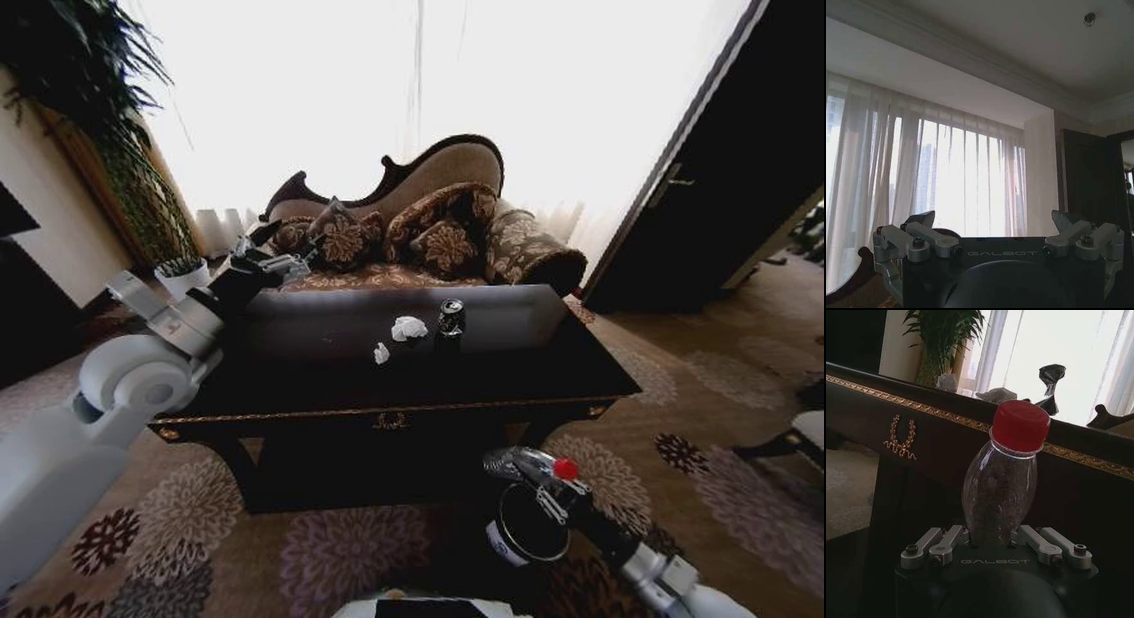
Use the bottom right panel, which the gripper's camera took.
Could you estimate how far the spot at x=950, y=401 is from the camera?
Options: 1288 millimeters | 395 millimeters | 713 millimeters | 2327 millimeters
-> 395 millimeters
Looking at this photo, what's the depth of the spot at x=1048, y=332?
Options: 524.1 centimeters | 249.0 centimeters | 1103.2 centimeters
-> 249.0 centimeters
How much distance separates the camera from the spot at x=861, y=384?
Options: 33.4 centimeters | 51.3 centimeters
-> 51.3 centimeters
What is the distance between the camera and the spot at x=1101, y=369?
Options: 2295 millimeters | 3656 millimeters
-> 2295 millimeters
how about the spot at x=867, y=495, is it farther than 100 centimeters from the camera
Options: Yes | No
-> Yes
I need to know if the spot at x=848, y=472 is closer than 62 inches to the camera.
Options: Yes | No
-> No
